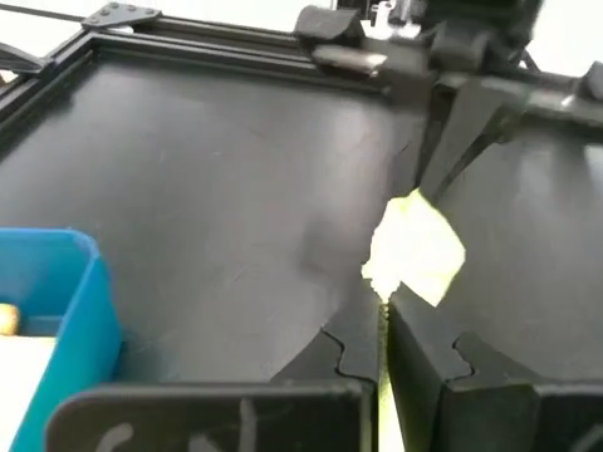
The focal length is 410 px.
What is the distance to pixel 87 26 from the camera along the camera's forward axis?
0.440 metres

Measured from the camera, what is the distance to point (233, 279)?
0.854 ft

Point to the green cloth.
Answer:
(416, 251)

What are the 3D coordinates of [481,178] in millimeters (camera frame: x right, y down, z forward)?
(149, -39, 323)

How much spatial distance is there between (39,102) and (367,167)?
29.1cm

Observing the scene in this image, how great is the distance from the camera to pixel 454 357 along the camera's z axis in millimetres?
62

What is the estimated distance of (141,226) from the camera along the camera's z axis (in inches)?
11.36

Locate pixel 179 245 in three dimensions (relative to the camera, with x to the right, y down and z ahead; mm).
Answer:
(-80, 13, 278)

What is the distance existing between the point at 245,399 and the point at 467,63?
204 millimetres

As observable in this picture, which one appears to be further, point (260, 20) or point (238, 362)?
point (260, 20)

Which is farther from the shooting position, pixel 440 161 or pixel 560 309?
pixel 560 309

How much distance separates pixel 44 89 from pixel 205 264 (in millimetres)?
248

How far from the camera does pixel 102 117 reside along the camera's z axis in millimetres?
370

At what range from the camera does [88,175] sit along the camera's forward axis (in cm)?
32.2

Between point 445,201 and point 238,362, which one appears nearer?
point 238,362

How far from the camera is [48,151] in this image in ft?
1.114

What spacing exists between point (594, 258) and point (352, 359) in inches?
11.35

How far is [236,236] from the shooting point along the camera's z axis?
28.2 cm
